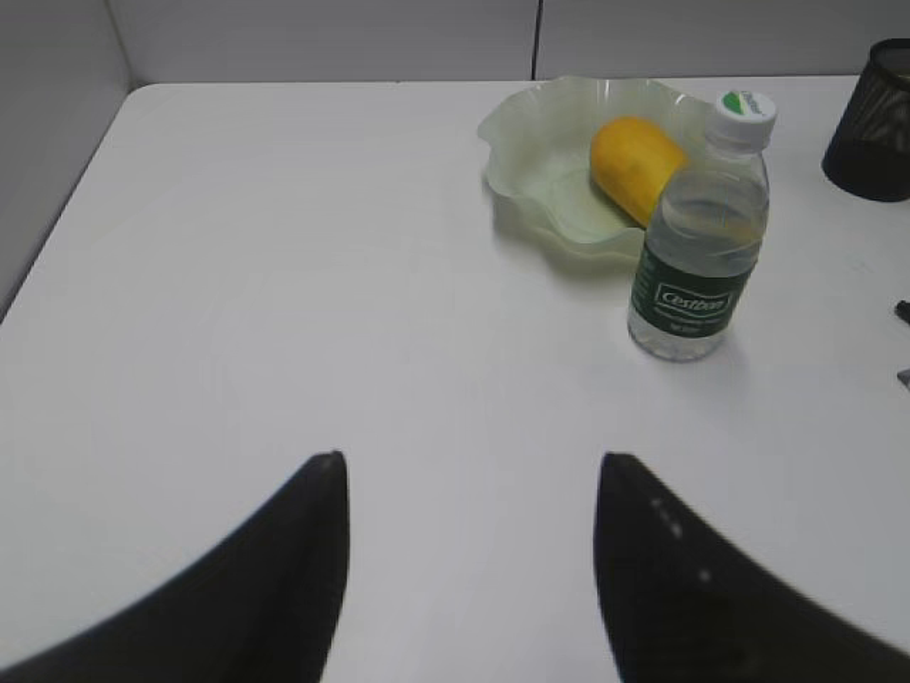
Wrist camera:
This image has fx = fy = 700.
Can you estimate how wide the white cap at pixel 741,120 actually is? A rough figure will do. I'd say 3 centimetres.
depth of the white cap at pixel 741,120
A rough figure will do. It's roughly 34 centimetres from the lens.
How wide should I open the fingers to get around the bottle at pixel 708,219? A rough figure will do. About 6 centimetres, judging by the image.
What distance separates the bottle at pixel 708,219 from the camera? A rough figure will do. About 38 centimetres from the camera.
